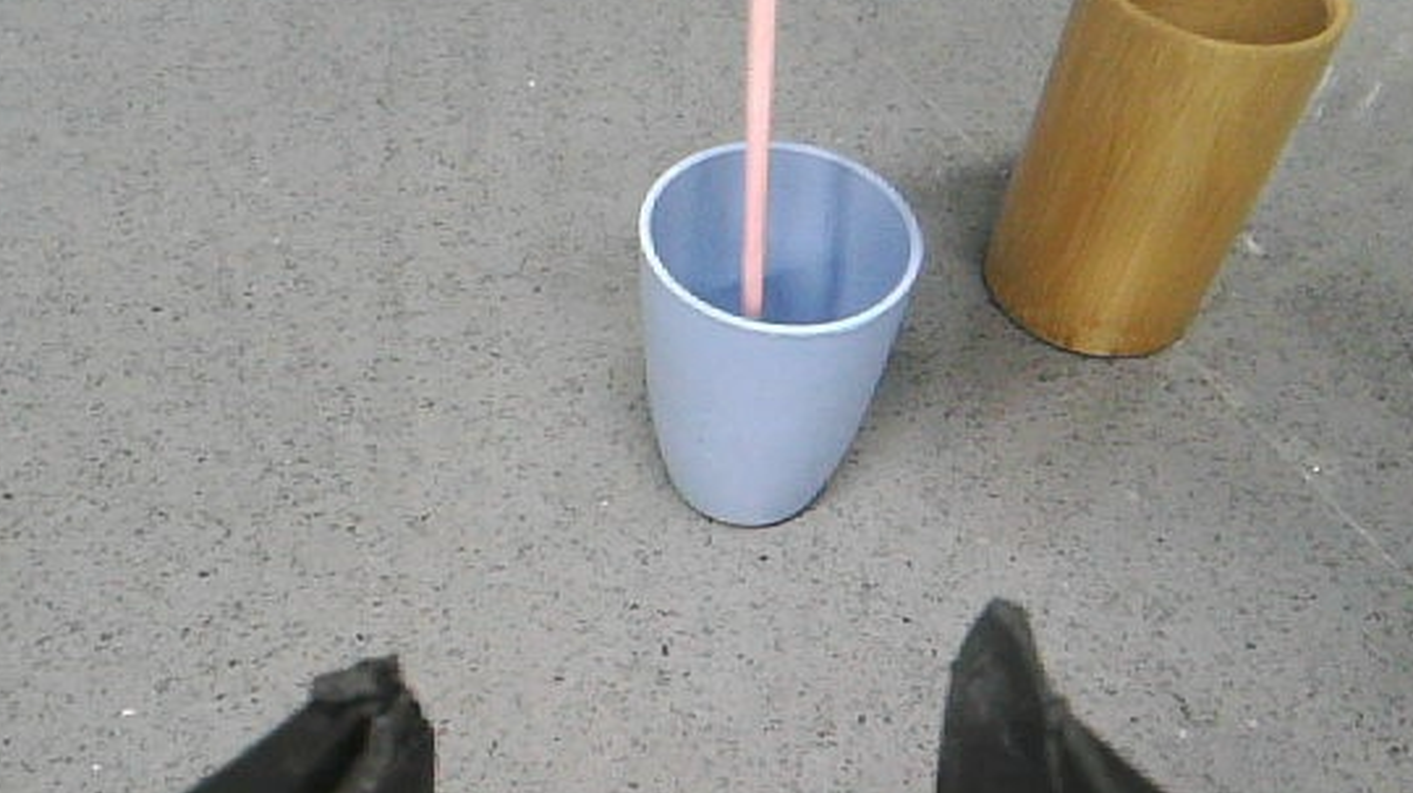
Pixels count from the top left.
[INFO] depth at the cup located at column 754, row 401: 35.5 centimeters
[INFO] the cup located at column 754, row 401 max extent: 11.6 centimeters
